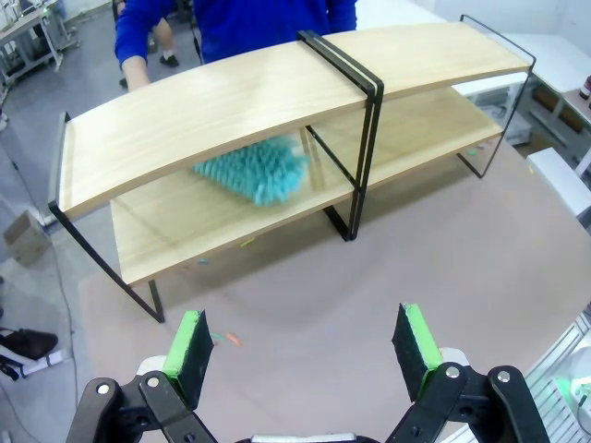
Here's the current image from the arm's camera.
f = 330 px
Input: For this photo, is the point at (319, 417) or the point at (419, 13) closer to the camera? Answer in a sentence.
Output: The point at (319, 417) is the nearer one.
Input: For this photo, is the point at (336, 330) or the point at (205, 122) closer to the camera? Answer in a sentence.
Output: The point at (205, 122) is the nearer one.
Input: The point at (336, 330) to the point at (205, 122), how far (centimeters)? Tell me briefly.
Output: Estimated: 41.1 centimetres.
Input: What is the depth value of the point at (270, 209) (centimeters)? Tell me briefly.
Output: Close to 53.1 centimetres.
Input: What distance separates the point at (416, 43) from the camera (centimeters)? Answer in a sentence.
Output: I'd estimate 49.2 centimetres.
Input: Depth reading at the point at (343, 393) (centimeters)? Tell me briefly.
Output: Approximately 51.6 centimetres.
Input: Between the point at (270, 209) and the point at (419, 13), what's the distance (centimeters)? Tell me briefly.
Output: Best guess: 147.7 centimetres.
Input: If you measured straight from the point at (416, 43) to the point at (319, 417) with a ruler, what would you get (centimeters)? Answer in a sentence.
Output: It comes to 65.3 centimetres.
